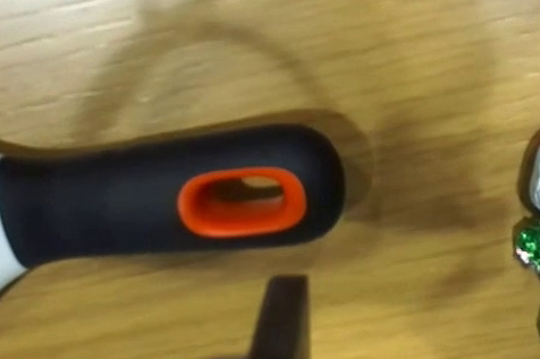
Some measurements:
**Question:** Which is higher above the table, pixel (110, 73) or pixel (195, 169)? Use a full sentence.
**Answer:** The one that's higher is pixel (195, 169).

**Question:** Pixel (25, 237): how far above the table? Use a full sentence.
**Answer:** Relative to the table, the height of pixel (25, 237) is 2.9 cm.

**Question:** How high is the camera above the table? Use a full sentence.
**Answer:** The camera is 26.7 cm above the table.

